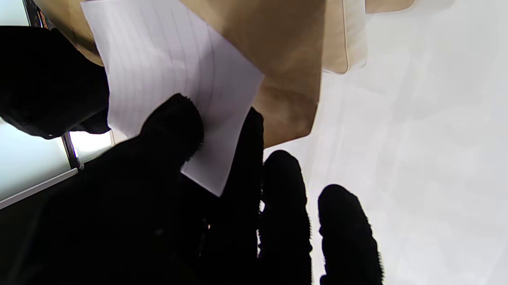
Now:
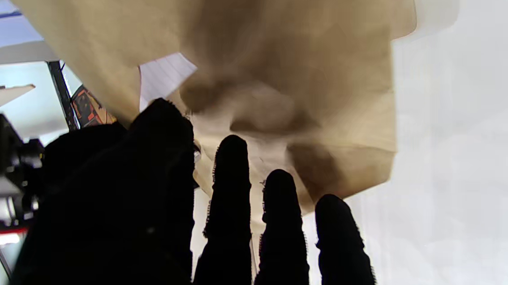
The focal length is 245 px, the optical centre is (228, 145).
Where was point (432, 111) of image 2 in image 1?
[399, 94]
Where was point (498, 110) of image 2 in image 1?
[456, 105]
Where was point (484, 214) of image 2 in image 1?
[412, 196]
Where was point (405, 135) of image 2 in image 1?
[369, 113]
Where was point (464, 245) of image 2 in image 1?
[388, 219]
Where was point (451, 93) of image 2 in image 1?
[422, 80]
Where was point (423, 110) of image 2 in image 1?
[392, 92]
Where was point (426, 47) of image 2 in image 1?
[415, 27]
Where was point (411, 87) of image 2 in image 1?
[388, 66]
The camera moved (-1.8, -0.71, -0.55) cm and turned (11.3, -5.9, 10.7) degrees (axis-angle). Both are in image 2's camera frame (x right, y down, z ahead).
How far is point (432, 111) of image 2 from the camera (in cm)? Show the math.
In image 1: (399, 94)
Lens distortion: small
With the camera's turn undone = (399, 94) rotated by (-11.3, 5.9, -10.7) degrees = (423, 106)
Shift in x = 423 − 432 = -9 px, too small to triangulate
Depth ≈ 37.4 cm
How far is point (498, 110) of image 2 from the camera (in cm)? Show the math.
In image 1: (456, 105)
Lens distortion: too large to triangulate
Depth ≈ 32.5 cm
